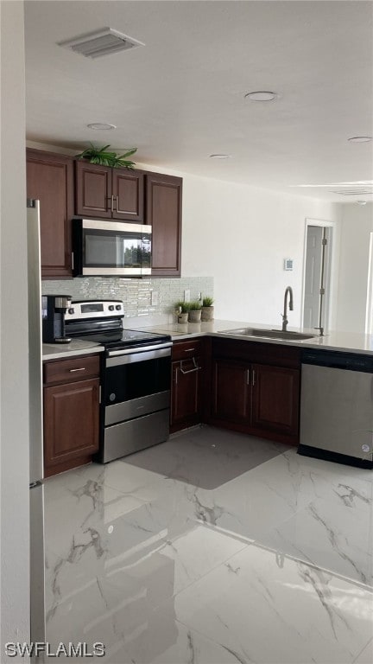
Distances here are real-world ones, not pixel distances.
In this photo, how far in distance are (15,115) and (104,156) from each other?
2694mm

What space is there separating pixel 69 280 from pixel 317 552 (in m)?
2.64

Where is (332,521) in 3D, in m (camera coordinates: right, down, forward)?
(0.83, 1.07, 3.28)

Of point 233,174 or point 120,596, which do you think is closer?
point 120,596

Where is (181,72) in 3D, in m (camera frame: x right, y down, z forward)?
(-0.02, -1.19, 2.66)

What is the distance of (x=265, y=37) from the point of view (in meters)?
2.24

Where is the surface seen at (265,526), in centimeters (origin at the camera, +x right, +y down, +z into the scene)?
(44, 107, 321)

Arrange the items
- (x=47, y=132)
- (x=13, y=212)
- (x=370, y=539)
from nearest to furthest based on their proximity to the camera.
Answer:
(x=13, y=212)
(x=370, y=539)
(x=47, y=132)

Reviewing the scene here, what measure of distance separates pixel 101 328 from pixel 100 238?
0.75m

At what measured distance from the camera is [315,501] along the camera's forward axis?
3545 mm

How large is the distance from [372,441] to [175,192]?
257 cm

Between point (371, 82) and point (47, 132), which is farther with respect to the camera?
point (47, 132)

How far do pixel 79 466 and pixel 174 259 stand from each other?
199 centimetres

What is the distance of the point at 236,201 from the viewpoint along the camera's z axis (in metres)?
6.38

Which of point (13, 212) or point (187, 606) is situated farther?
point (187, 606)

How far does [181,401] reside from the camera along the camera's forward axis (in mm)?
4805

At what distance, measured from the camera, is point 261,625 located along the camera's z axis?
2.34 metres

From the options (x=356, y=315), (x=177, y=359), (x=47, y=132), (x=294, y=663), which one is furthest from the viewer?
(x=356, y=315)

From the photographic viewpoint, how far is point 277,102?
3135 mm

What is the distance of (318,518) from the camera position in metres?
3.32

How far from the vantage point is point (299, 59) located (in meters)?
2.46

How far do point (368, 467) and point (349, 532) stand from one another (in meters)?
1.07

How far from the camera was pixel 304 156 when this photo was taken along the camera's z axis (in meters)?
4.74
